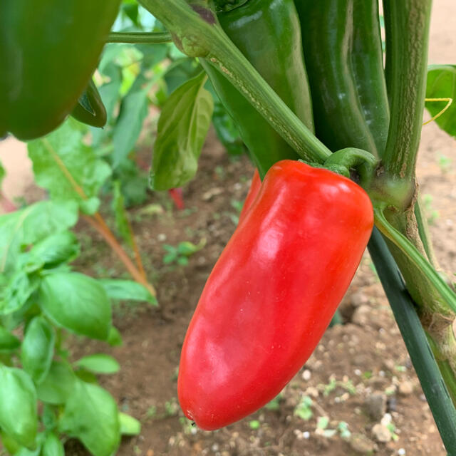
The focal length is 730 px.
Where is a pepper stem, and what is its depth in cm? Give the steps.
Pixel: (140, 38)
Endpoints: (107, 37), (172, 38)
Span in pixels = √((172 - 107)² + (38 - 37)²) = 65 px
Real span ≈ 2.7 cm
Depth = focal length × real span / span in pixels = 730 × 2.7 / 65 = 30.3 cm
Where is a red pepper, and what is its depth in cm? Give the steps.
Pixel: (271, 293)
Endpoints: (199, 425), (338, 175)
Span in pixels = √((338 - 199)² + (425 - 175)²) = 286 px
Real span ≈ 11.4 cm
Depth = focal length × real span / span in pixels = 730 × 11.4 / 286 = 29.1 cm
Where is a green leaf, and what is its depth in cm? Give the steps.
Pixel: (182, 135)
Endpoints: (164, 189), (200, 73)
Span in pixels = √((200 - 164)² + (189 - 73)²) = 121 px
Real span ≈ 6.8 cm
Depth = focal length × real span / span in pixels = 730 × 6.8 / 121 = 41.0 cm
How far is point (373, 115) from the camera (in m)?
0.331
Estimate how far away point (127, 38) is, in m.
0.308
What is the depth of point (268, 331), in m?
0.289
